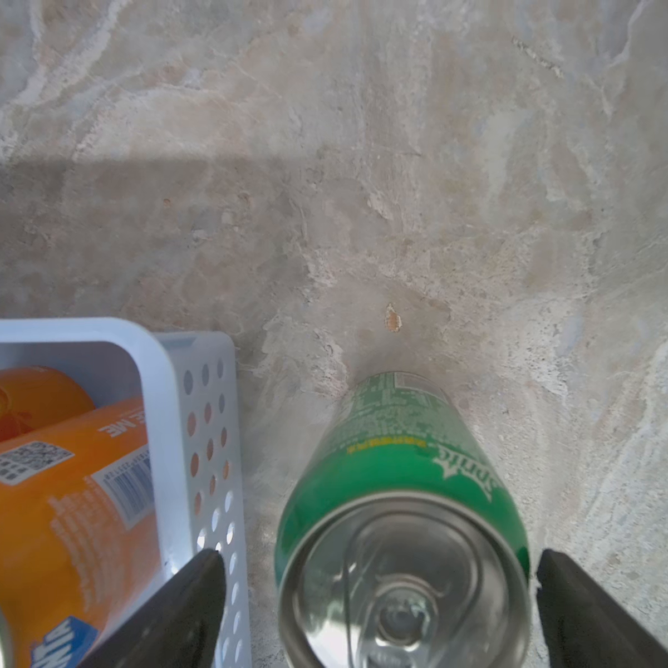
The distance from the fingertips to the green aluminium soda can near column 399, row 462 is 1.2 inches.
To bring the fingertips to the light-blue perforated plastic basket near column 202, row 440, the gripper must move 2.6 inches left, 0.0 inches up and 1.8 inches forward.
